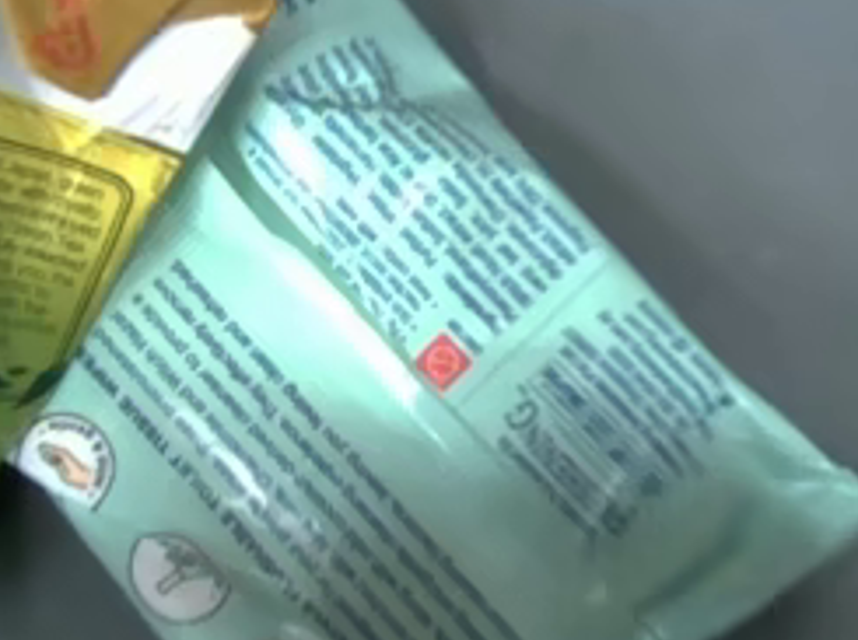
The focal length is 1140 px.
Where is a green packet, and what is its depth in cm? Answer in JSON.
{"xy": [436, 494], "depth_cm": 13.3}
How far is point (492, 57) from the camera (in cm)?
15.5
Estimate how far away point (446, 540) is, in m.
0.133
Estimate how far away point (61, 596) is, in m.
0.155
